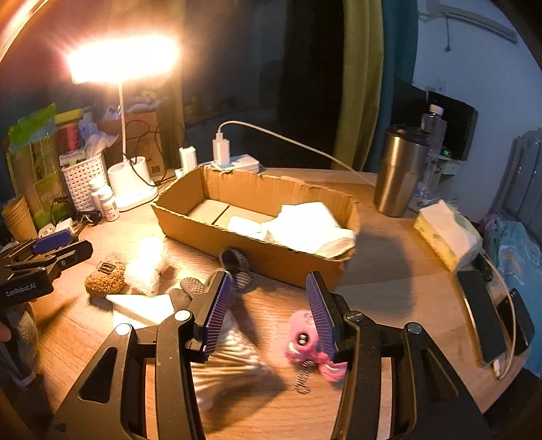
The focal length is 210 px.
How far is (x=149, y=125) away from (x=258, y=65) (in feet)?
1.640

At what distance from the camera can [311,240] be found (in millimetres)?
210

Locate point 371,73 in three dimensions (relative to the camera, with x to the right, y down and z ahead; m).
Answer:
(0.452, -0.646, 0.661)

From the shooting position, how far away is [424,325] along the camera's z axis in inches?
6.80

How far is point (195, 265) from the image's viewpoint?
0.837 feet

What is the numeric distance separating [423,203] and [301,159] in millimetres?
618

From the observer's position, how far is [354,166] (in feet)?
3.041

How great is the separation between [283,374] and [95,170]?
45.9cm

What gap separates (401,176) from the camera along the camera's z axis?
0.297 metres

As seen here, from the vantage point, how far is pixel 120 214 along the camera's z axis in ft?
1.105

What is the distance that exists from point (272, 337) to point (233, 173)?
245mm

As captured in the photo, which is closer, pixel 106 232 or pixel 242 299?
pixel 242 299

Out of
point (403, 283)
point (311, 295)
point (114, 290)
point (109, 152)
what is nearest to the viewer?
point (311, 295)

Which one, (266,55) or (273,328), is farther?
(266,55)

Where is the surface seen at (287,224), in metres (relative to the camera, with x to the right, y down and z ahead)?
(0.025, 0.005, 0.272)

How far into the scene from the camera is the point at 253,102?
70.1 centimetres

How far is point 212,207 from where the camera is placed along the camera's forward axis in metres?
0.348

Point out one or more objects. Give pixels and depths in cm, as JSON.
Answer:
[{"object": "cardboard box", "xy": [251, 250], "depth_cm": 21.8}, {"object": "steel tumbler", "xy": [398, 173], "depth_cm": 29.8}]
